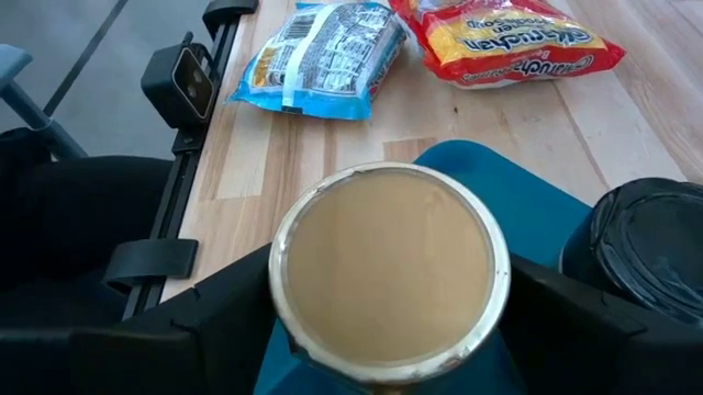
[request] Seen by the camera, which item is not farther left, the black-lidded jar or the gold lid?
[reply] The black-lidded jar.
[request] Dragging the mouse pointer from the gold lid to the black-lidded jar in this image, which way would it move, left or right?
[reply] Right.
